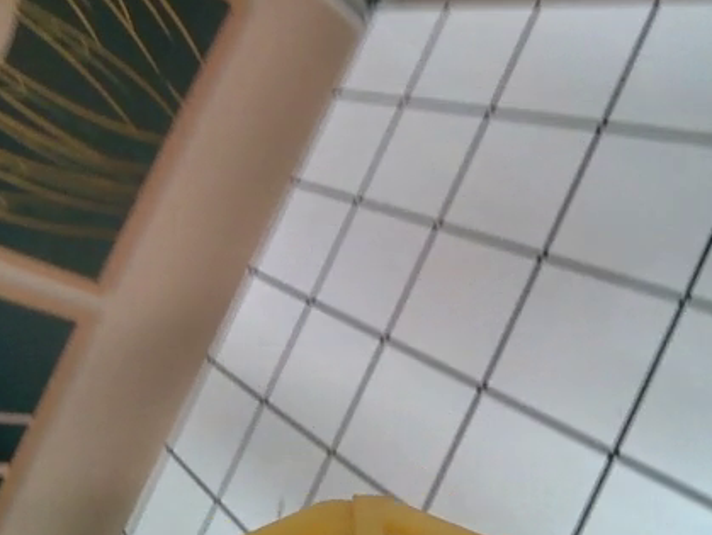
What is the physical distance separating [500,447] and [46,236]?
0.445 metres

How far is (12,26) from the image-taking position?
553mm

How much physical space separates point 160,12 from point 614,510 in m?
0.558

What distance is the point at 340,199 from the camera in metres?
0.629

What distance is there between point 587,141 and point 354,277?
0.218 m

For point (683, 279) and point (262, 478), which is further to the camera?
point (262, 478)

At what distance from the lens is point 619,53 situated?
1.591 ft

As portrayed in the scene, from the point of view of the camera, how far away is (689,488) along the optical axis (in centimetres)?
36.1

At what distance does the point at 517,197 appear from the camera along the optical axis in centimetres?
50.0

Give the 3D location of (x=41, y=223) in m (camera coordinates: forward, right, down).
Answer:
(0.608, -0.289, -0.040)

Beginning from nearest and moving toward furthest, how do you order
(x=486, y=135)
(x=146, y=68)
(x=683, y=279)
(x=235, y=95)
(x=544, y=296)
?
(x=683, y=279) → (x=544, y=296) → (x=486, y=135) → (x=146, y=68) → (x=235, y=95)

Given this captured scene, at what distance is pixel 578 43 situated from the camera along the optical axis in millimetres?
511

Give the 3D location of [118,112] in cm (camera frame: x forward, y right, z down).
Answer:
(62.6, -22.3, -14.5)

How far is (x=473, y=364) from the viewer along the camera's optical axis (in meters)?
0.474

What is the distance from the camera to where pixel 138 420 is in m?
0.715

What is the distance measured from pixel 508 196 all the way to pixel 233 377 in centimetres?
31.3

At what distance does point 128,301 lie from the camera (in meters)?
0.677

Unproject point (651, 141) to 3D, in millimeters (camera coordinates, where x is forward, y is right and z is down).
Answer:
(445, 194, -82)

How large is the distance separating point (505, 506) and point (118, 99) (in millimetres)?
485

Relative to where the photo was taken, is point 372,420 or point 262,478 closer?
point 372,420

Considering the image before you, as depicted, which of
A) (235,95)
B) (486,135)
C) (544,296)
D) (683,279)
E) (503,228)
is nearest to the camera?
(683,279)

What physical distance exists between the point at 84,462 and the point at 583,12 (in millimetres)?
633

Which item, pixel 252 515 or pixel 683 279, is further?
pixel 252 515
